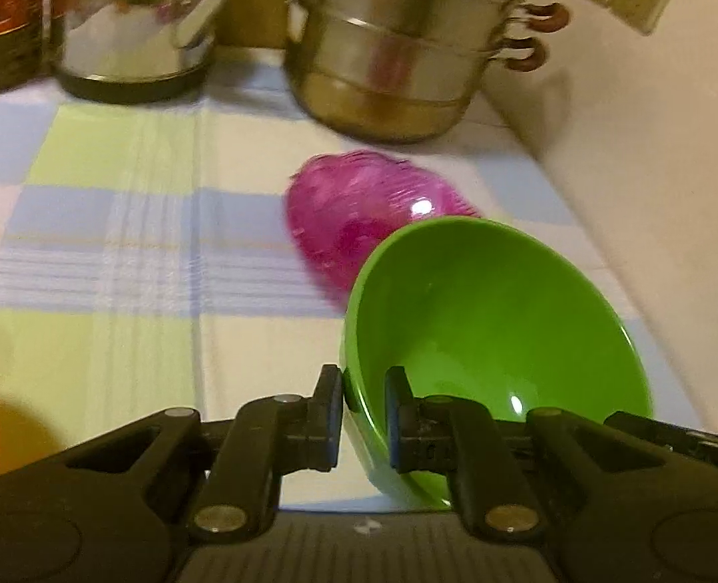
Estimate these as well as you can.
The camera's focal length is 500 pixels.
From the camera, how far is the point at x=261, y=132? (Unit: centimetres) 54.5 centimetres
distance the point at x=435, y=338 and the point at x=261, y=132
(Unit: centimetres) 40.2 centimetres
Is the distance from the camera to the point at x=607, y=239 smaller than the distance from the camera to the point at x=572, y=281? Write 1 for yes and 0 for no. 0
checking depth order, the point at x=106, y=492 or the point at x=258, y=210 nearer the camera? The point at x=106, y=492
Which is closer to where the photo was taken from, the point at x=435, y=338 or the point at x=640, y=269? The point at x=435, y=338
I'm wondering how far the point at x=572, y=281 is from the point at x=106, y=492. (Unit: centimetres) 20.9 centimetres
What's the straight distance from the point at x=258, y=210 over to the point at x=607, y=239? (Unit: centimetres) 42.1 centimetres
